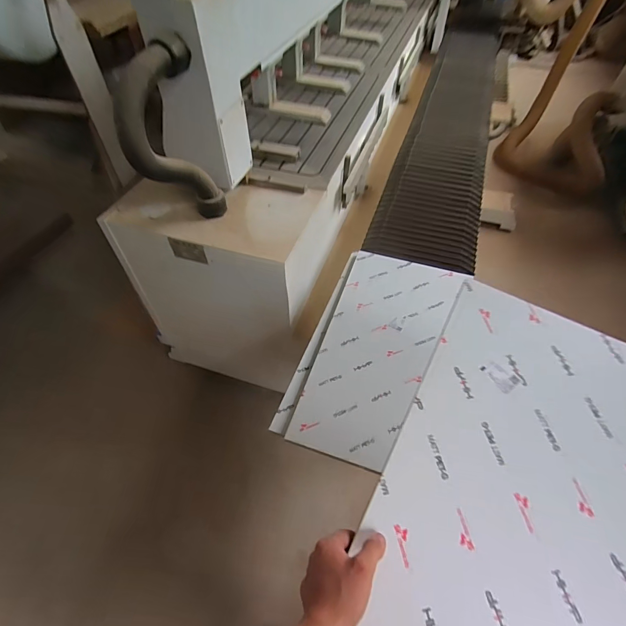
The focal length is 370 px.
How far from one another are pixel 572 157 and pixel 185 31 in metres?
2.152

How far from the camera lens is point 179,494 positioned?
4.511 feet

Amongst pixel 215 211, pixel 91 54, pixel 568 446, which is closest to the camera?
pixel 568 446

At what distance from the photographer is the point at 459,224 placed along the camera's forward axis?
3.905 ft

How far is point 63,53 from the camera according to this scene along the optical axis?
152.7 cm

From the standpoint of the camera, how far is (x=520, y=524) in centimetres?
44.0

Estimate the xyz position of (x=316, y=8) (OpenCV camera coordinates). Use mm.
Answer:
(10, -963, 1160)

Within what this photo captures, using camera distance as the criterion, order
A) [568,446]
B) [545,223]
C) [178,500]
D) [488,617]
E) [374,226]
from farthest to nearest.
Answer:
[545,223] > [178,500] > [374,226] > [568,446] > [488,617]

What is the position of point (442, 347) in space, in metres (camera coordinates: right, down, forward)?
(0.191, 0.051, 0.541)

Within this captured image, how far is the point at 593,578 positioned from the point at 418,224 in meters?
0.979

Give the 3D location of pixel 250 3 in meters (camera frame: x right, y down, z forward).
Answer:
(-0.144, -0.705, 0.837)

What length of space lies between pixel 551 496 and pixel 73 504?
151.3 centimetres

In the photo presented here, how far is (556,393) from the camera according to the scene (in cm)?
51.2

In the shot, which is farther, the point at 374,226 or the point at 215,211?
the point at 374,226

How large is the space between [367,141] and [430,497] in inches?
49.13

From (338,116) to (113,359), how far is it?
4.057ft

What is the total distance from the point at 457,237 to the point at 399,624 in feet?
3.327

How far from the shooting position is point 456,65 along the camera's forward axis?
1.715 meters

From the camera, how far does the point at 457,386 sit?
51.5cm

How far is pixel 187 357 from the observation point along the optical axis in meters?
1.387

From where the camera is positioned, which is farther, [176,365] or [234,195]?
[176,365]

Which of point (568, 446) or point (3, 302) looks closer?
point (568, 446)

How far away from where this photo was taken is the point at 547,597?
40.9cm
